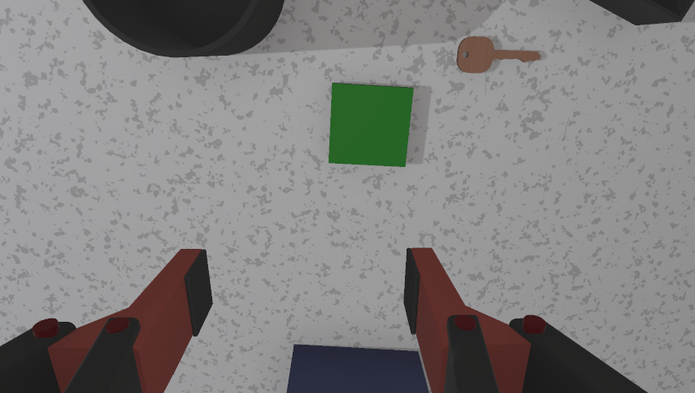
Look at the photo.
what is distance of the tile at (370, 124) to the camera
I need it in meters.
It's roughly 0.281m from the lens.
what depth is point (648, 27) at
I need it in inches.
10.7in.
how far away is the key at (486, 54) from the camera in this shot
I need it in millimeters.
I'd say 271mm.
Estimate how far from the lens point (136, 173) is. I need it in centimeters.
Around 29.7cm.
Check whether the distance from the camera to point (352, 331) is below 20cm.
Nope
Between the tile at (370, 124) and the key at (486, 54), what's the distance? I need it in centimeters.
That's roughly 8.7cm.
